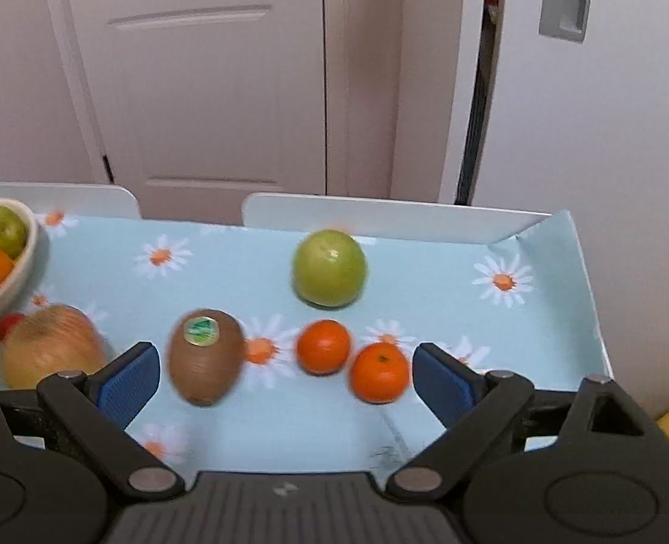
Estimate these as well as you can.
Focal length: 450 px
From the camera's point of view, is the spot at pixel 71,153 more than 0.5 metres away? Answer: yes
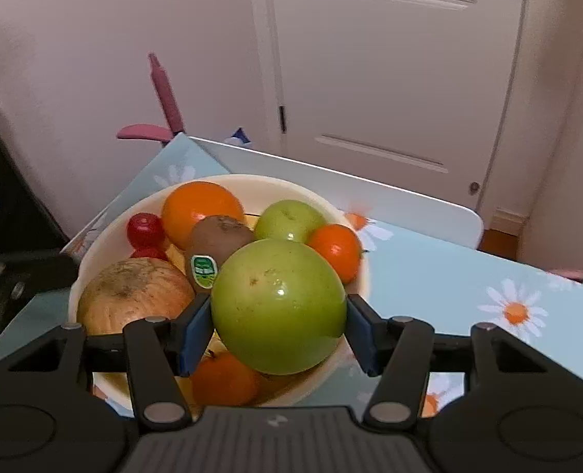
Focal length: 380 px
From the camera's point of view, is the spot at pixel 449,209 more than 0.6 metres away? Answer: no
